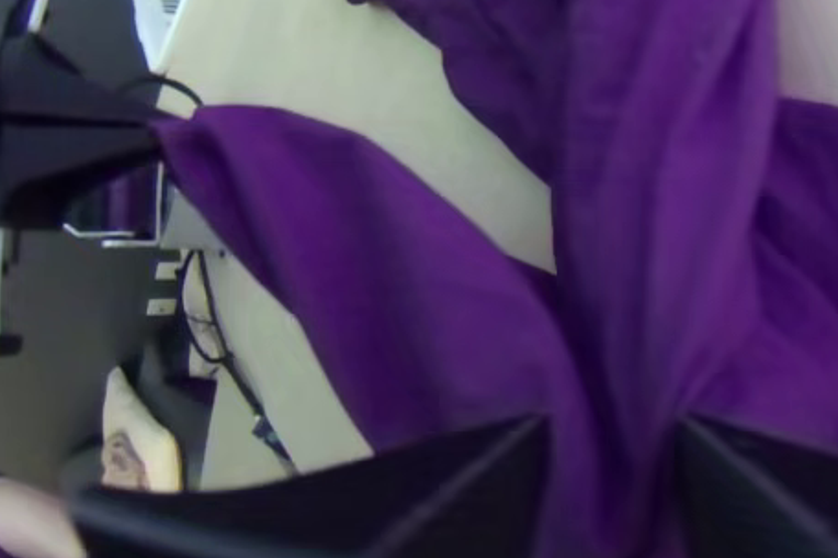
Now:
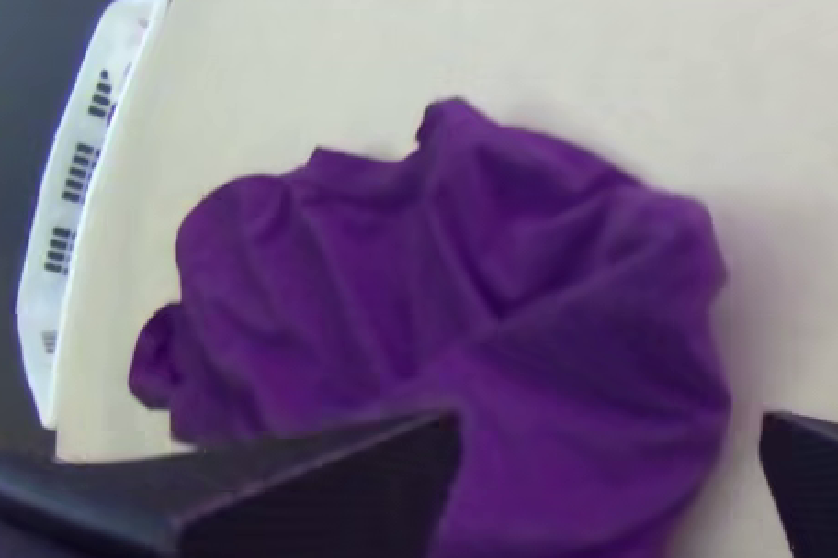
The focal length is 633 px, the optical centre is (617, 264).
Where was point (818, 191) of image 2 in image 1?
out of view
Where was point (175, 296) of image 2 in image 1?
out of view
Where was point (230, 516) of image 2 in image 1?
on the gripper
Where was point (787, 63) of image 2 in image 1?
out of view
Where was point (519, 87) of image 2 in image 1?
out of view
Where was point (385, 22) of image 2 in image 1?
out of view
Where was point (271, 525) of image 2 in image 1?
on the gripper
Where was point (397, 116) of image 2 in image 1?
out of view
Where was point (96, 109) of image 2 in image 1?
out of view
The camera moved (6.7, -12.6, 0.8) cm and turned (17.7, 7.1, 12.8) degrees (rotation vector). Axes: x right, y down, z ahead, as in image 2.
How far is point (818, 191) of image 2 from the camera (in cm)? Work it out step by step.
In image 1: out of view, so can't triangulate
Depth by eye: about 21.7 cm
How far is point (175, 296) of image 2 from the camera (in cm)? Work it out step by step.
In image 1: out of view, so can't triangulate
Depth by eye: about 39.1 cm
